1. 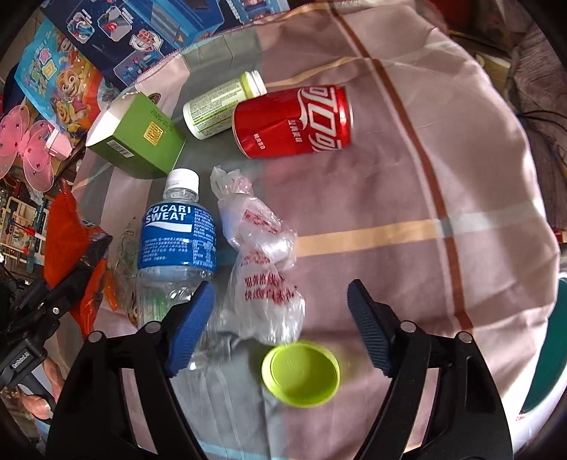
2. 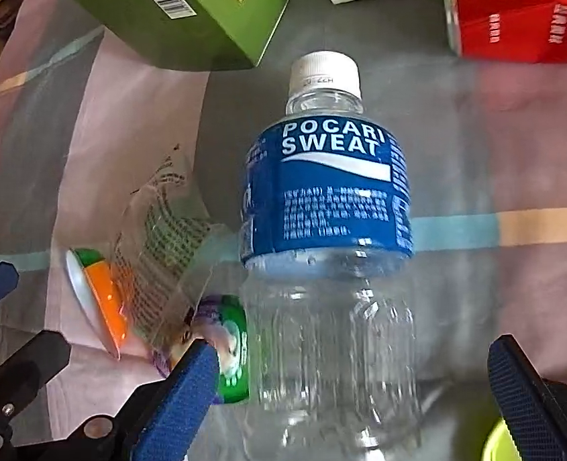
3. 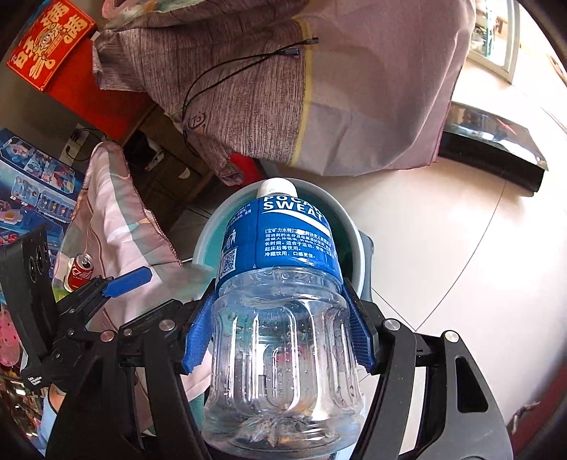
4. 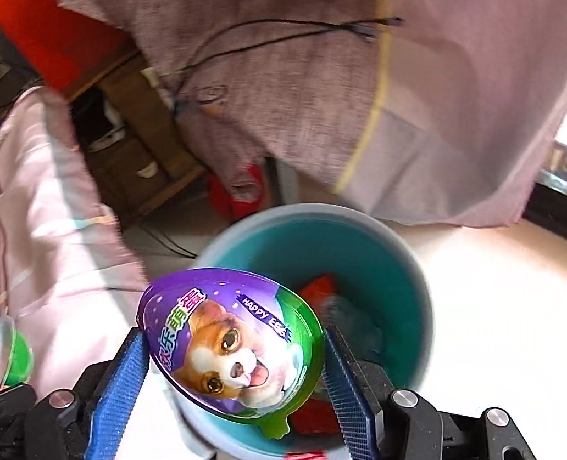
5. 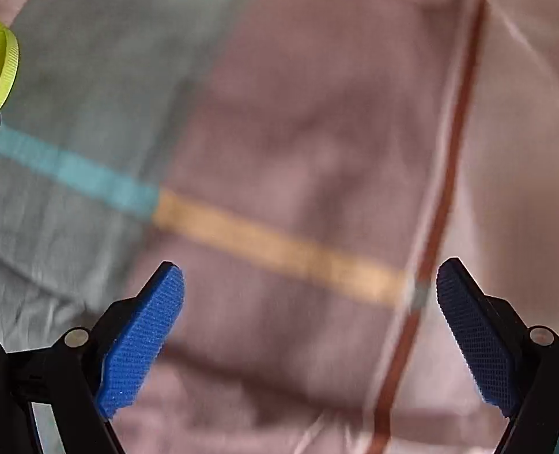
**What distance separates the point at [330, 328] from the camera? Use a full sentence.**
The distance between the lens and the point at [330, 328] is 17.1 cm.

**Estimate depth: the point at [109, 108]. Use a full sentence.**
The photo places the point at [109, 108] at a depth of 16.8 cm.

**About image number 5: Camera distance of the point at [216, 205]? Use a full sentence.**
The point at [216, 205] appears at a camera distance of 17.2 cm.

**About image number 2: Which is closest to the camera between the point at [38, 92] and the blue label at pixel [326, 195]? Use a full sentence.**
Between the blue label at pixel [326, 195] and the point at [38, 92], the nearer to the camera turns out to be the blue label at pixel [326, 195].

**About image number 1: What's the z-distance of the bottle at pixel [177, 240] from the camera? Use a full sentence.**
The bottle at pixel [177, 240] has a depth from the camera of 13.3 cm.

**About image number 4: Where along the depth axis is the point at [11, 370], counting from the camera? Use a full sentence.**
The camera is separated from the point at [11, 370] by 11.8 cm.

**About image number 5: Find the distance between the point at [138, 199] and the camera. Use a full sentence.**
From the lens, the point at [138, 199] is about 16.8 cm away.

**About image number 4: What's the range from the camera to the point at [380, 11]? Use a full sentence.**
The distance from the camera to the point at [380, 11] is 38.2 cm.

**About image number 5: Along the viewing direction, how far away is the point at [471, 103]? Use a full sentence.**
The point at [471, 103] lies at roughly 18.1 cm from the camera.

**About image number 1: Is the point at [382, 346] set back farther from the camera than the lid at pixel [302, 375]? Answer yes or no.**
No

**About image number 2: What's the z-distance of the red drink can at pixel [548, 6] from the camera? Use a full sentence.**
The distance between the camera and the red drink can at pixel [548, 6] comes out to 12.5 cm.

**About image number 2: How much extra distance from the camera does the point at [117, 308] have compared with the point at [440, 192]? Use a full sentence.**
From the camera, the point at [117, 308] is more distant than the point at [440, 192] by 3.3 cm.

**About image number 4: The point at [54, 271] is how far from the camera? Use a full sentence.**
Along the camera's viewing axis, the point at [54, 271] is 24.7 cm out.

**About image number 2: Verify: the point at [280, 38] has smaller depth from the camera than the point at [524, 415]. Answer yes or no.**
No

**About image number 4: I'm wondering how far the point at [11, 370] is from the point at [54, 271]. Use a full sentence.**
The direct distance between the point at [54, 271] and the point at [11, 370] works out to 15.0 cm.

